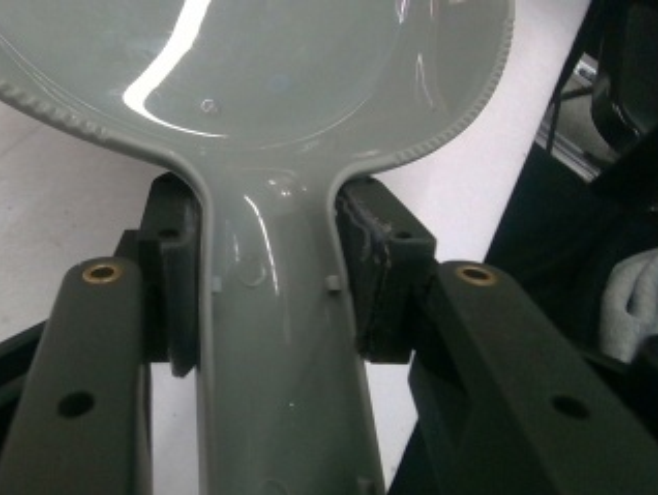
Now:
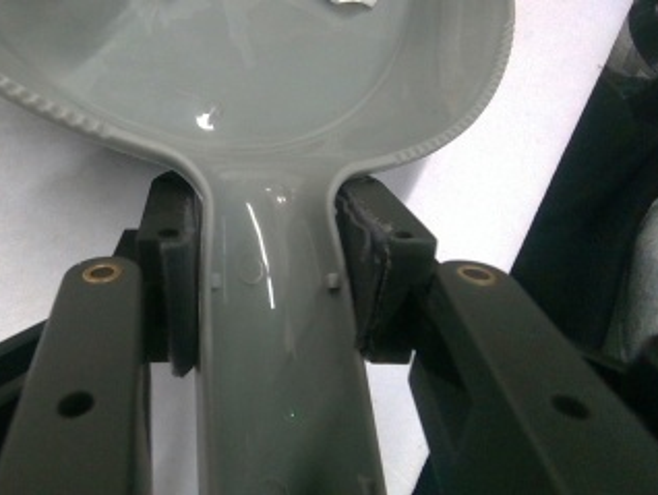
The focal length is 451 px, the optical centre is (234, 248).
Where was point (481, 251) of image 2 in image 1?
hidden
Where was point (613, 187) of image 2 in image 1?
[581, 253]
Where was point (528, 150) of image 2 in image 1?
[475, 215]
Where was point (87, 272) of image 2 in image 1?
on the gripper
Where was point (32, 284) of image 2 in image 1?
hidden
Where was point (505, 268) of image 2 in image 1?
hidden
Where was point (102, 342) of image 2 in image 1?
on the gripper
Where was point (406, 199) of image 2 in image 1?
hidden
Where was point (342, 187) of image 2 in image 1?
on the gripper
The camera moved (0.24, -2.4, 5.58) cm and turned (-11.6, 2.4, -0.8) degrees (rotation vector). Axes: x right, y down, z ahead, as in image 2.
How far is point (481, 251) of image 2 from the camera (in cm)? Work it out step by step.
Same point in image 1: hidden, so can't triangulate
Depth by eye ≈ 15.4 cm
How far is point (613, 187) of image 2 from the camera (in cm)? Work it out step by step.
Same point in image 1: (581, 253)
Lens distortion: small
Corrected for the turn = (581, 253) rotated by (11.6, -2.4, 0.8) degrees = (558, 167)
Disparity in x = 558 − 613 = -55 px
Pixels from centre = 558 − 234 = 324 px
Depth = (focal length × move right − pixels from centre × move ahead) ÷ disparity = (451 × 0.24 − 324 × 5.58) ÷ (-55) = (108.24 − 1807.92) ÷ (-55) = -1699.68 ÷ (-55) = 30.9 cm
